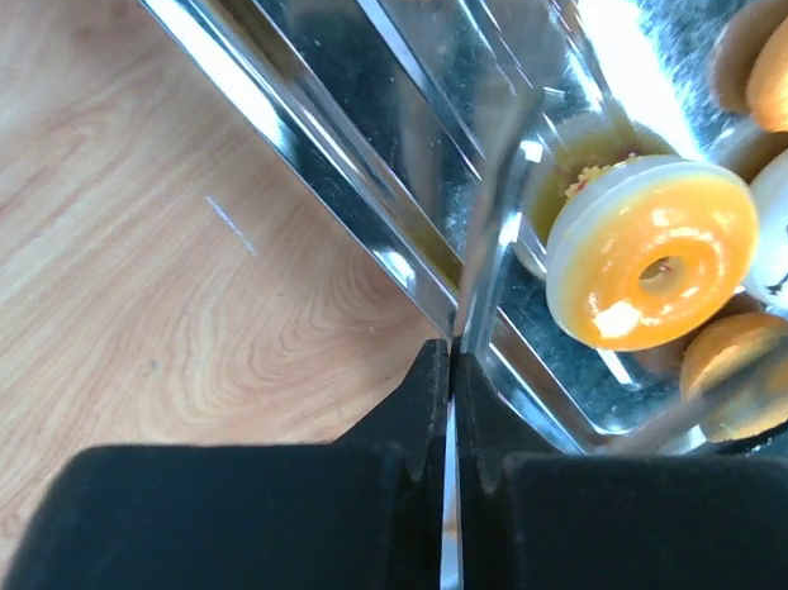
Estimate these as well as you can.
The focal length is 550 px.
Panning which way, right or left, would be sensible if you want the orange donut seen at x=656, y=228 centred in the shot?

Right

I want a half-size crop that excludes the orange donut. Which half do I discard, right or left?

Right

